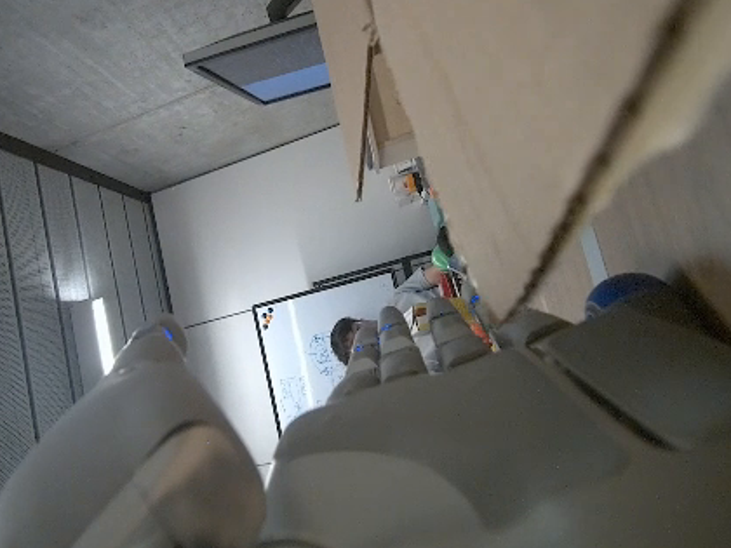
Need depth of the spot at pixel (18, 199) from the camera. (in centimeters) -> about 140.2 centimeters
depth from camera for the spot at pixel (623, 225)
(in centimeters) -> about 22.3 centimeters
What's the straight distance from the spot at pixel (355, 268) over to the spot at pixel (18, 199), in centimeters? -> about 164.1 centimeters
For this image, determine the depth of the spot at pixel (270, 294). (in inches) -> about 88.4 inches
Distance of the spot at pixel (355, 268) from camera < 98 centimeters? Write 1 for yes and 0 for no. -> 0
